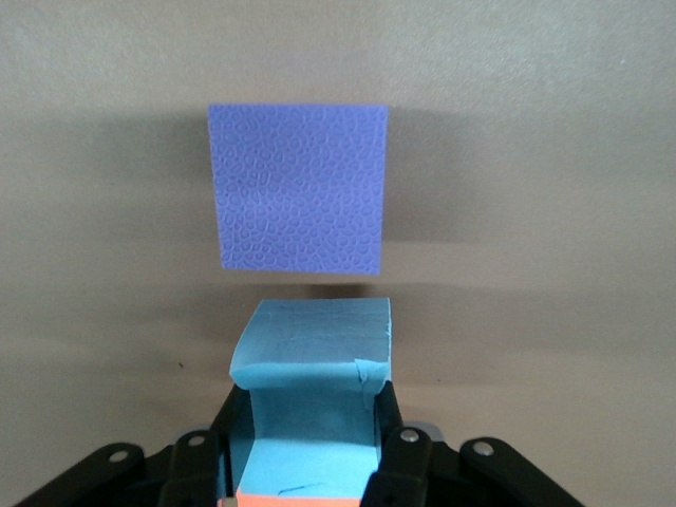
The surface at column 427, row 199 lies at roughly 20.2 cm from the camera.
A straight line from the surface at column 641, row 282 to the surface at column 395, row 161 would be 14.2 cm long.
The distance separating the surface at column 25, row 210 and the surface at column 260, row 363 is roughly 17.5 cm.
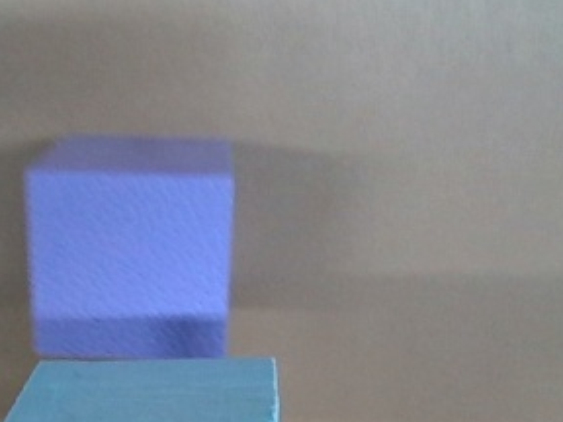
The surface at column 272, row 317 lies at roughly 29.8 cm from the camera.
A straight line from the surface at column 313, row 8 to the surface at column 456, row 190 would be 8.4 cm long.
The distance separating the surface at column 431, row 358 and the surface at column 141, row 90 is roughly 15.4 cm.
